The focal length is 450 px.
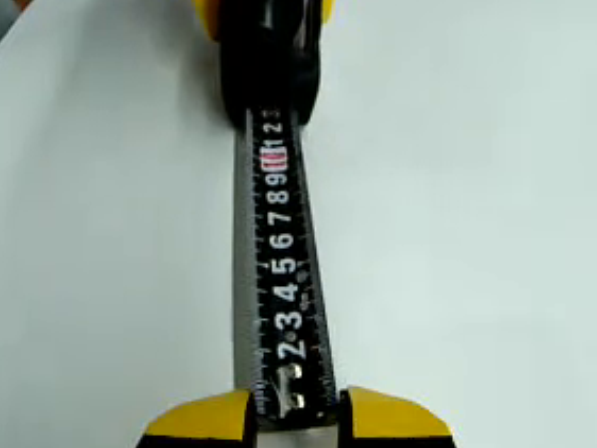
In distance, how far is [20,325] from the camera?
0.144 m

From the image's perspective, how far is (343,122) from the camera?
21.9 centimetres

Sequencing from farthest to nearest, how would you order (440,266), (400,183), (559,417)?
(400,183) → (440,266) → (559,417)

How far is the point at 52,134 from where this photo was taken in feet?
0.675

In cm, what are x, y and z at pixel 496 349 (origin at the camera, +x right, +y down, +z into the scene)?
(7.0, 4.6, 14.6)

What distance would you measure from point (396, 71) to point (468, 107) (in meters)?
0.048

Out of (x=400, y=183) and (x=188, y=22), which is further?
(x=188, y=22)

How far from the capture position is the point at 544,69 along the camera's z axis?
264 mm

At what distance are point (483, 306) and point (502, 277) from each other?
0.017 meters

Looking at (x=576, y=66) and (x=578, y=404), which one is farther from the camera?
(x=576, y=66)

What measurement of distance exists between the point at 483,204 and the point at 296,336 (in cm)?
10.5

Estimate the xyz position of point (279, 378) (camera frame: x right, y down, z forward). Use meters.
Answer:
(-0.006, 0.046, 0.126)

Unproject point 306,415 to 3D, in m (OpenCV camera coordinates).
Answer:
(0.002, 0.055, 0.122)

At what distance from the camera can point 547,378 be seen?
0.454ft

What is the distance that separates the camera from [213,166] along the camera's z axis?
198mm

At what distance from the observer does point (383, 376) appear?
141 millimetres

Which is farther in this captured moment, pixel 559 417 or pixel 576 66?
pixel 576 66

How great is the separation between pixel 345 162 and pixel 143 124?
10.2 cm

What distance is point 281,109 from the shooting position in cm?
20.5

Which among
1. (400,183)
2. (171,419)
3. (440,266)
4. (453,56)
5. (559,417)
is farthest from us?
(453,56)

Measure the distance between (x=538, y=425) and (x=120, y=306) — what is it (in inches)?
6.04

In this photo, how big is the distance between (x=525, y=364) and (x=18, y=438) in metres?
0.178

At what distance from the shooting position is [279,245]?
16.2 centimetres
